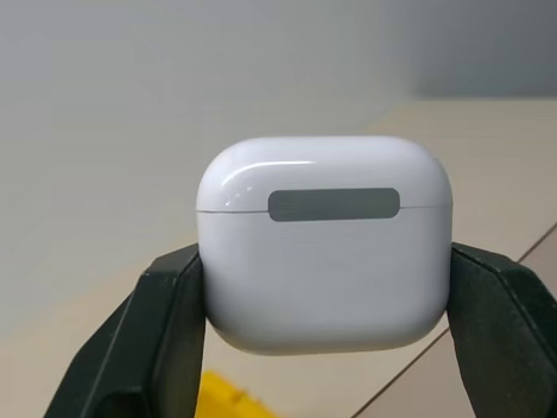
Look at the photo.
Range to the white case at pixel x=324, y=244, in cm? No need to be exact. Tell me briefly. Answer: The white case at pixel x=324, y=244 sits 9 cm from the camera.
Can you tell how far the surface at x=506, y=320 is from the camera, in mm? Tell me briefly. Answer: Relative to the camera, the surface at x=506, y=320 sits at a depth of 70 mm.
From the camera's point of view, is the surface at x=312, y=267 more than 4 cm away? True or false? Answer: true
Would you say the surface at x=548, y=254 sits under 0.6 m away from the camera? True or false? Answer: true
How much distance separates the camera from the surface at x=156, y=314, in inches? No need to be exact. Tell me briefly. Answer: The camera is separated from the surface at x=156, y=314 by 3 in.
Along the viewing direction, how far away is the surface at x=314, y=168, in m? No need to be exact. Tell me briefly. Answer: The camera sees the surface at x=314, y=168 at a depth of 0.09 m.
